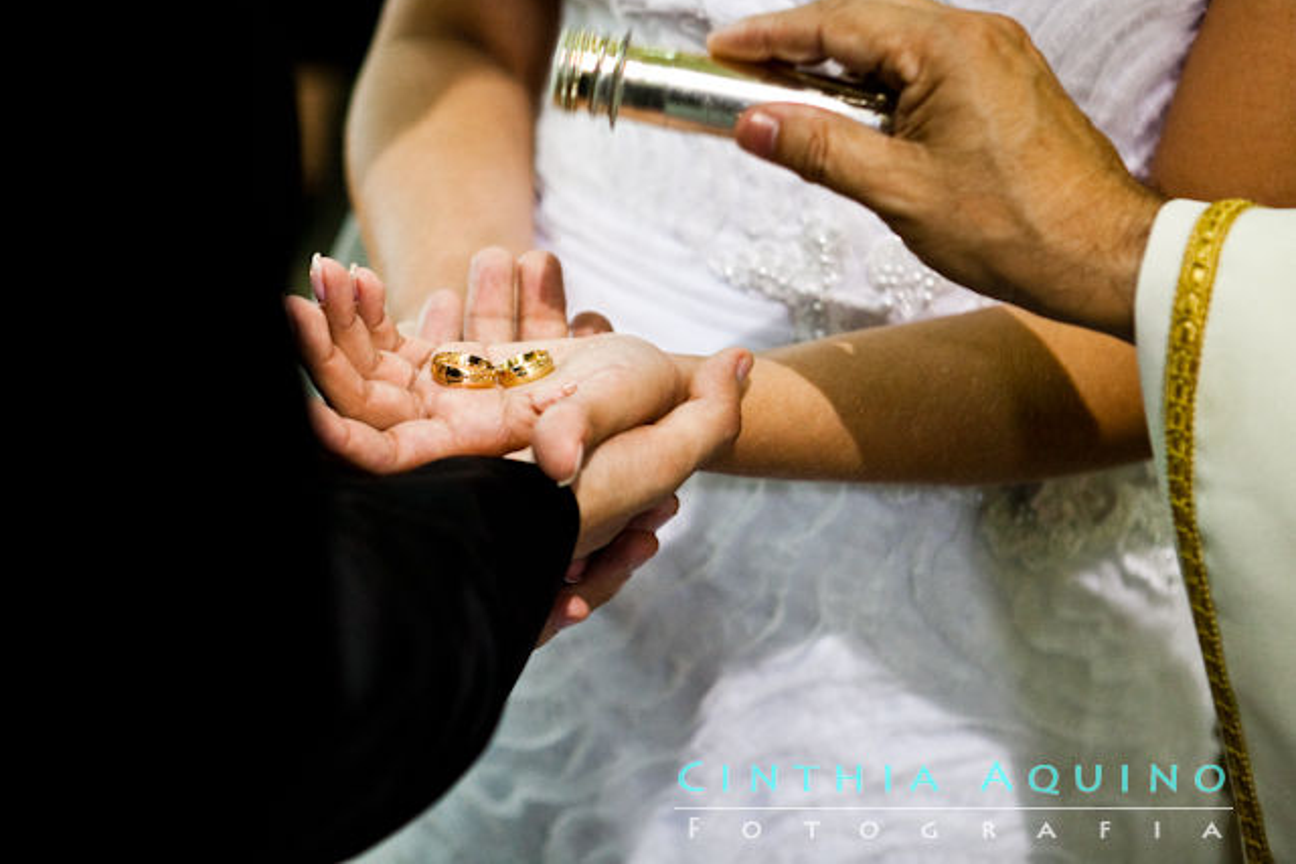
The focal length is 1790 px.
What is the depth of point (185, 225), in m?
0.48
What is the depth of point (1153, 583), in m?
0.90
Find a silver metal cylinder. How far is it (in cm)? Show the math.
Position in the image: (693, 85)
Edge pixels: (551, 73), (896, 106)
Span in pixels = √((896 - 551)² + (106 - 73)²) = 347 px
True span ≈ 14.0 cm
Depth = focal length × true span / span in pixels = 1790 × 14.0 / 347 = 72.2 cm
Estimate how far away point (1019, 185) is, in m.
0.71
